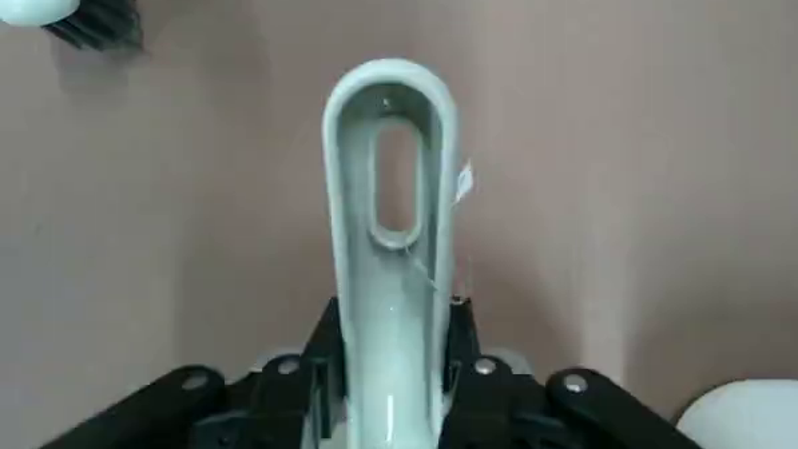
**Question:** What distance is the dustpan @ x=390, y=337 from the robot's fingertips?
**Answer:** 0.013 m

